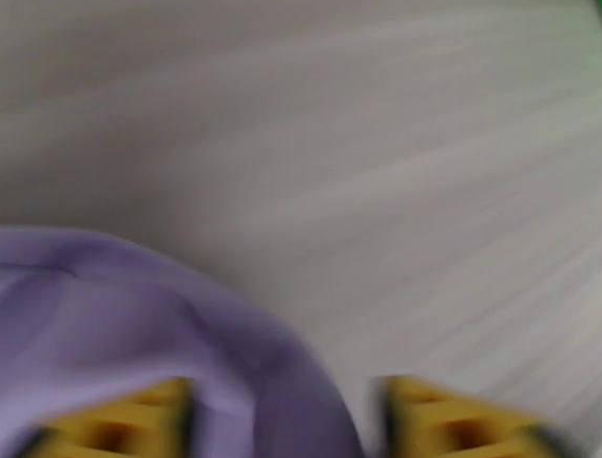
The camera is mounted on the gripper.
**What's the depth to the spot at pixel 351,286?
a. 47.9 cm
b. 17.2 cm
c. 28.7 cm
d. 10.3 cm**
b

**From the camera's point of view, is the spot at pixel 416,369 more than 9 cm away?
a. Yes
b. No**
a

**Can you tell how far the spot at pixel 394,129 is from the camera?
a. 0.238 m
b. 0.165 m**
b

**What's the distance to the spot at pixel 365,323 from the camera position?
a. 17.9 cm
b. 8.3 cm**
a

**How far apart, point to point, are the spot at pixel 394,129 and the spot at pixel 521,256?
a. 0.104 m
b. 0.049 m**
a

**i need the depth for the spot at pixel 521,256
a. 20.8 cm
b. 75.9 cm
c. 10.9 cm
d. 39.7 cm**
a

